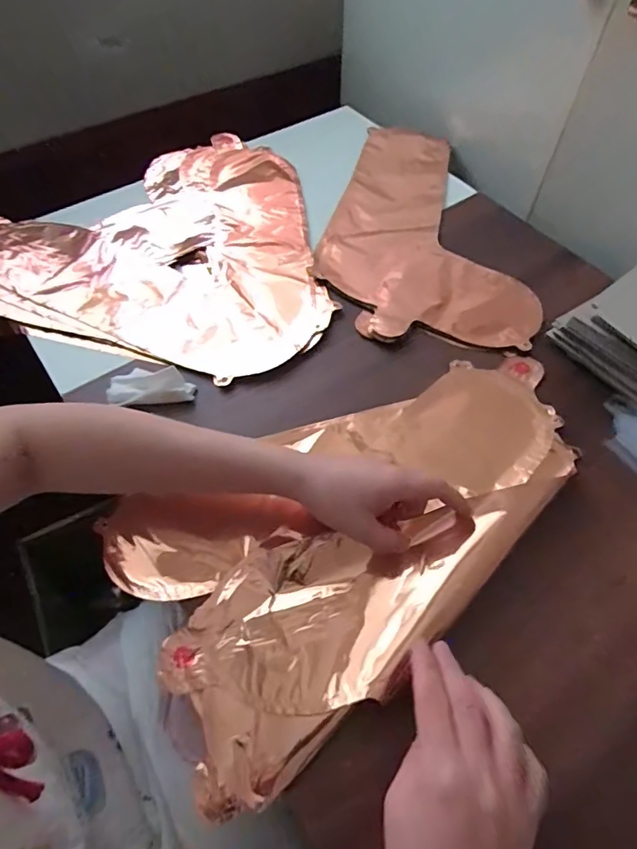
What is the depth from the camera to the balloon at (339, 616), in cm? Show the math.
Opposite edges: (122, 590), (558, 415)
True span across the view ≈ 38.6 cm
Apparent span = √((558 - 122)² + (590 - 415)²) = 470 px
Focal length ≈ 490 px
Distance = focal length × true span / apparent span = 490 × 38.6 / 470 = 40.2 cm
